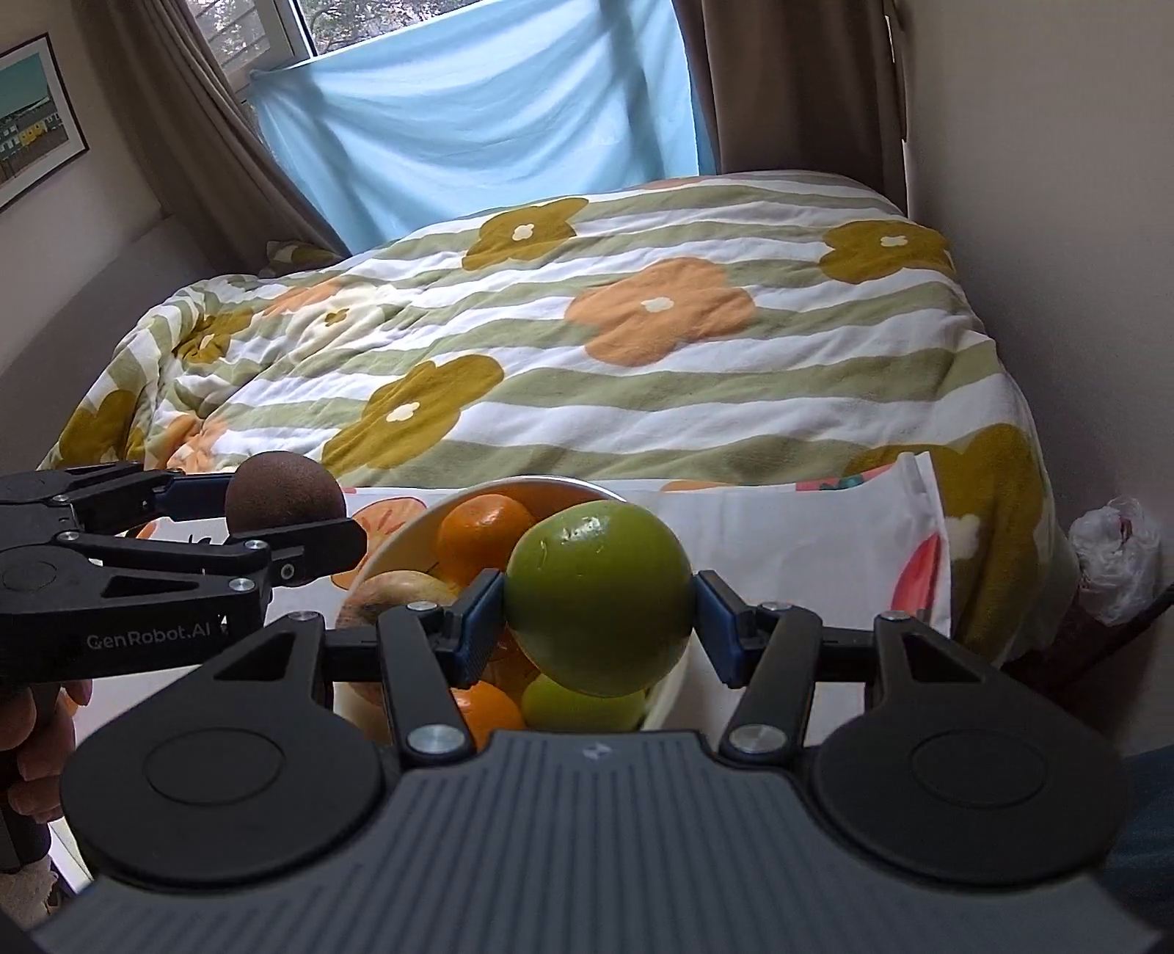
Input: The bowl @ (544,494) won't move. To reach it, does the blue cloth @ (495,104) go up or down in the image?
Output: down
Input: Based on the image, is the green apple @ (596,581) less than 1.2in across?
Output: no
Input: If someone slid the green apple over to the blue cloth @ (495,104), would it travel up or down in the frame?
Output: up
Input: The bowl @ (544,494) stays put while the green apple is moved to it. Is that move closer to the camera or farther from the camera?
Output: farther
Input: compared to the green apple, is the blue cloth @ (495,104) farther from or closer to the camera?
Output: farther
